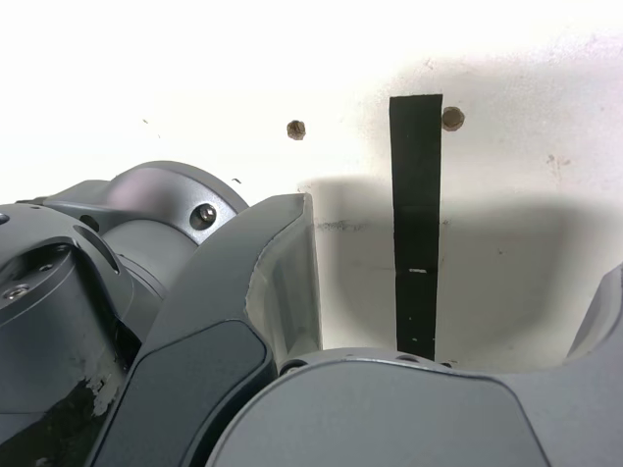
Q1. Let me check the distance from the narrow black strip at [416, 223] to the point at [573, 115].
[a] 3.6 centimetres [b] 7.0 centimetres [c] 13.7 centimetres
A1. b

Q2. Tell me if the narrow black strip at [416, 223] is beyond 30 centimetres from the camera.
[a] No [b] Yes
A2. a

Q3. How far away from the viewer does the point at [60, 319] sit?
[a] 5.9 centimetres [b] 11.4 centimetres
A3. b

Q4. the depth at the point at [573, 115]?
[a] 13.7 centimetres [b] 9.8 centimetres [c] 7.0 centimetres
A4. a

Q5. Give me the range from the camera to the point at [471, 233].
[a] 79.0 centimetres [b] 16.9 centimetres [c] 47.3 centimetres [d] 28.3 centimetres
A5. b

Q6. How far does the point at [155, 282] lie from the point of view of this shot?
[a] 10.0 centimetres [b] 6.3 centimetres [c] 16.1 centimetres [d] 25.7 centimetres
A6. c

